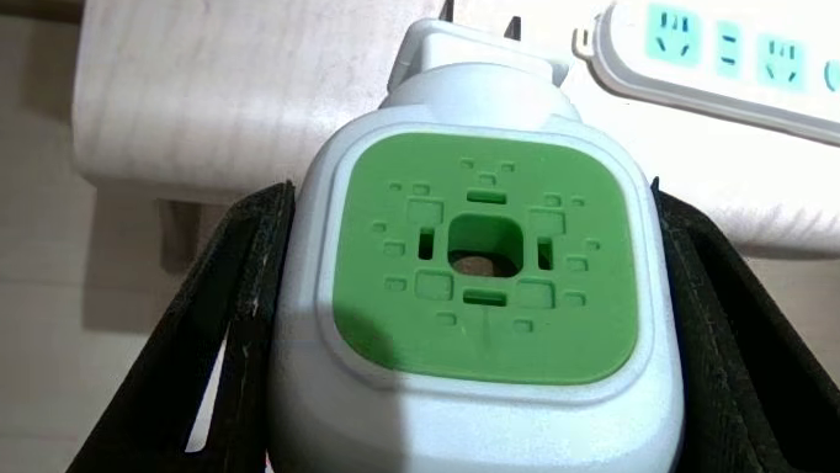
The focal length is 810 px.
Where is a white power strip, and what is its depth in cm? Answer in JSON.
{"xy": [767, 73], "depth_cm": 43.4}
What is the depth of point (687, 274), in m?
0.105
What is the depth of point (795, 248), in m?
0.480
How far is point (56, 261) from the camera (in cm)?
111.0
